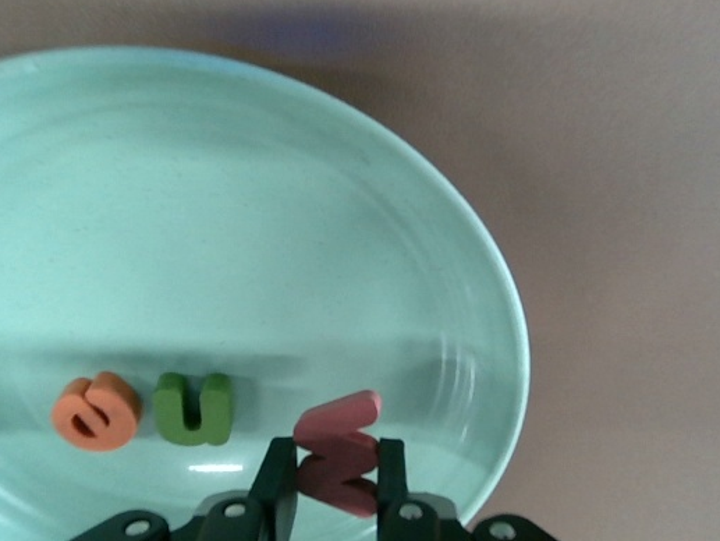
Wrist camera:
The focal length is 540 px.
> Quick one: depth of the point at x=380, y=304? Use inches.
The point at x=380, y=304 has a depth from the camera of 6.6 inches.
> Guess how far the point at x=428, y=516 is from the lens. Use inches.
The point at x=428, y=516 sits 4.5 inches from the camera.
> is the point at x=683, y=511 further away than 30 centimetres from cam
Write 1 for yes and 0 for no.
0
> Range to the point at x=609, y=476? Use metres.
The point at x=609, y=476 appears at a camera distance of 0.211 metres.
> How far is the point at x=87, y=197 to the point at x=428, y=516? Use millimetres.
From the point at x=87, y=197 to the point at x=428, y=516 it is 120 millimetres.
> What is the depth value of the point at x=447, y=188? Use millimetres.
Measured from the camera, the point at x=447, y=188 is 132 millimetres away.
